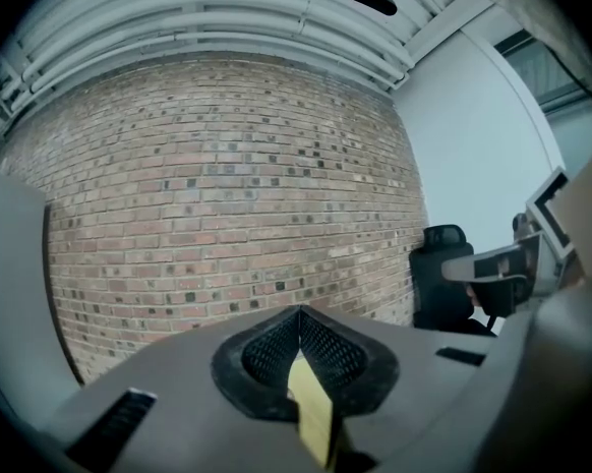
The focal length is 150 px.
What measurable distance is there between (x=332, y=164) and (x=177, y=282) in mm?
938

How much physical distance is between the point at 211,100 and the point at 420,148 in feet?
5.488

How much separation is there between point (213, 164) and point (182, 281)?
20.19 inches

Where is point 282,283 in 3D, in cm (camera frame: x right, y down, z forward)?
(-6.0, 20.7, 66.2)

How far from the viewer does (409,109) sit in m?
1.024

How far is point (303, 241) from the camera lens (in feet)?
2.318

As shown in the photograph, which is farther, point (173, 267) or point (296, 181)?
point (296, 181)

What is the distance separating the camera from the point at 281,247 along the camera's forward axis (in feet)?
2.199

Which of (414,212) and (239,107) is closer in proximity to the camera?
(239,107)

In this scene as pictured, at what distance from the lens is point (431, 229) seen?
2.998 feet

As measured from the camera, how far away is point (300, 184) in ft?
2.357

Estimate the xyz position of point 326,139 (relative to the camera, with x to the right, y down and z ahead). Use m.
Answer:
(0.175, -0.561, 0.788)

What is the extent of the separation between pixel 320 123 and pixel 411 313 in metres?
1.490

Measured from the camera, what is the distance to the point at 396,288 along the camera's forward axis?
35.36 inches

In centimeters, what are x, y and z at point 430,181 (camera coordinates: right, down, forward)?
(117.8, -46.8, 103.4)

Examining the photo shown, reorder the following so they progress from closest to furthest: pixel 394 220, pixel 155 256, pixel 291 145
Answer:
1. pixel 155 256
2. pixel 291 145
3. pixel 394 220

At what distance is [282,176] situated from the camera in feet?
2.265

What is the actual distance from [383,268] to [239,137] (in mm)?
1082

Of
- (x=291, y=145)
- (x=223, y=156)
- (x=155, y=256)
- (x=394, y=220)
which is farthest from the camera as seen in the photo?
(x=394, y=220)

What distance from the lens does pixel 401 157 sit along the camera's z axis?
103.2 centimetres

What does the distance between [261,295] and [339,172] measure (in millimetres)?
744

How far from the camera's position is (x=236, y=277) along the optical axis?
0.602 meters

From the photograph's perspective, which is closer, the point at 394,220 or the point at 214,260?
the point at 214,260
